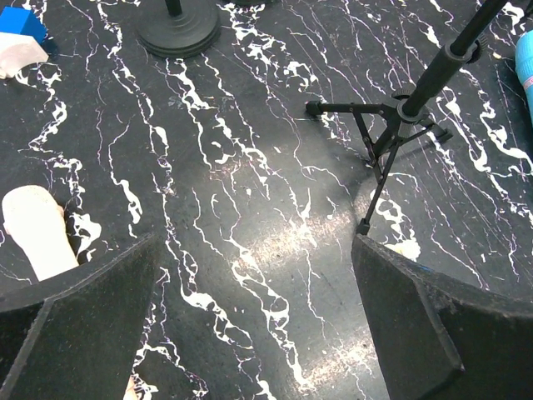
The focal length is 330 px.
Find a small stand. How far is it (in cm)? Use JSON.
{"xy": [180, 31], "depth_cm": 40.1}
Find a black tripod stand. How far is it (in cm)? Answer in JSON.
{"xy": [404, 112], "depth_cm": 27.4}
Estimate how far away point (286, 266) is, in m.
0.330
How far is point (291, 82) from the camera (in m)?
0.398
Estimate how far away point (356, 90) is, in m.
0.396
